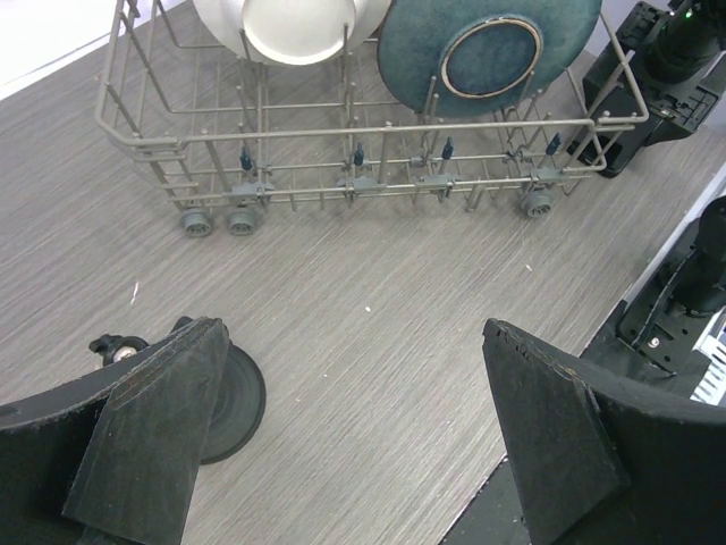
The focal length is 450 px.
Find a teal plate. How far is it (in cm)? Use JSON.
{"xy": [488, 50], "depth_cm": 41.2}
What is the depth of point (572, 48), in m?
0.427
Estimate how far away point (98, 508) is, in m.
0.077
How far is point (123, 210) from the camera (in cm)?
49.2
